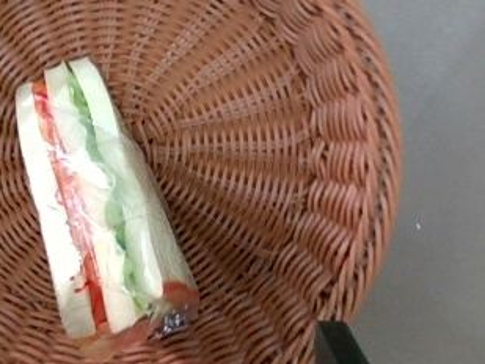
For the sandwich to come early in a sideways sweep across the picture, which side should the sweep start on, left or right?
(A) left
(B) right
-> A
If you ran np.flipud on the photo, which side would the sandwich appear on, left or right?
(A) left
(B) right
-> A
